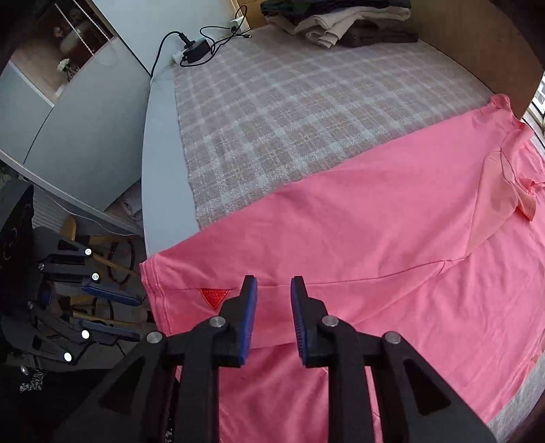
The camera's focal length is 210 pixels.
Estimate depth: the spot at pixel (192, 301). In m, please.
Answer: Approximately 0.143 m
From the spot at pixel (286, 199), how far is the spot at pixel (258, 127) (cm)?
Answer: Approximately 9.1 cm
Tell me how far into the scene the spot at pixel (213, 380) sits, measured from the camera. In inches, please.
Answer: Approximately 1.9 in
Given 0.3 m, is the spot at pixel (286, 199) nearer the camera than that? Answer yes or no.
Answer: Yes
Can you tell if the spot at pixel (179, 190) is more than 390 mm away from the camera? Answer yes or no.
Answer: No
